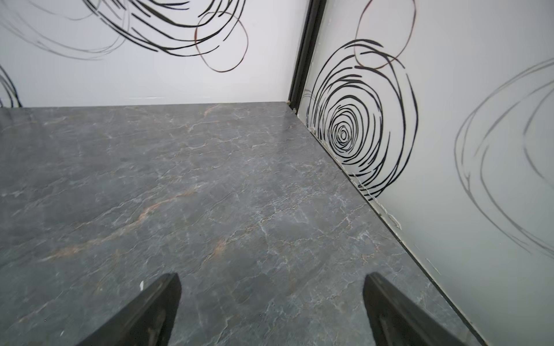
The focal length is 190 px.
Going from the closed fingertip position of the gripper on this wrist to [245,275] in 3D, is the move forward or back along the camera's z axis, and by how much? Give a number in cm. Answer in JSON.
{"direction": "forward", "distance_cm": 13.3}

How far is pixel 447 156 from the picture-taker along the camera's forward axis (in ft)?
0.908

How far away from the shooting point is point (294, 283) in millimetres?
230

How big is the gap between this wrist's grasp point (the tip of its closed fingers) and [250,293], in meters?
0.145

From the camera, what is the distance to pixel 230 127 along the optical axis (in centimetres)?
43.5

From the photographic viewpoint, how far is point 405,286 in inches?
9.75

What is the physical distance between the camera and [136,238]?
0.239 m

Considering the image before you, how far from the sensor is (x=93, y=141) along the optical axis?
0.340m

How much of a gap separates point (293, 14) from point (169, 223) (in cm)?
51.1

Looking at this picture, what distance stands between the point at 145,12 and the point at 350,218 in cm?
52.5

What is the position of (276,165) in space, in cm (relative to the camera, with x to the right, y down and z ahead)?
(1.0, -1.2, 37.1)

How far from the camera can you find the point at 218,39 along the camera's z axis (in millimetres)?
449

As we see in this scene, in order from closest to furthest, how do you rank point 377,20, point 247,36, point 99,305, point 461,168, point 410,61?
point 99,305, point 461,168, point 410,61, point 377,20, point 247,36

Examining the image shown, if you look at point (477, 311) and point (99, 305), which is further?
point (477, 311)

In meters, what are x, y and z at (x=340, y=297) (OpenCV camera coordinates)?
(0.081, 0.137, 0.227)

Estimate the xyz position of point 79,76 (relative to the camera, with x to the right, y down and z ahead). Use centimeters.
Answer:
(-39.4, -18.3, 39.7)

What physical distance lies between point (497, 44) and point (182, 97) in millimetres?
551

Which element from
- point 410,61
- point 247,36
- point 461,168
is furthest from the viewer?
point 247,36

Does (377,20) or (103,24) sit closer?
(377,20)

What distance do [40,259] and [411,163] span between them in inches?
19.90

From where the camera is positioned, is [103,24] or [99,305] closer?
[99,305]

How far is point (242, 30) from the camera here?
457 millimetres

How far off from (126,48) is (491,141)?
2.046ft

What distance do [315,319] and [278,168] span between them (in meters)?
0.222

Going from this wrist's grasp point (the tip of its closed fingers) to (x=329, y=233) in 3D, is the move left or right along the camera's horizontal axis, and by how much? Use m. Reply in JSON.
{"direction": "right", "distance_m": 0.085}

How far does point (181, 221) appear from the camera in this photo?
0.859 feet

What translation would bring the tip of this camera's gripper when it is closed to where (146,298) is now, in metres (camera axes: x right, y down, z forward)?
(-0.049, -0.005, -0.021)
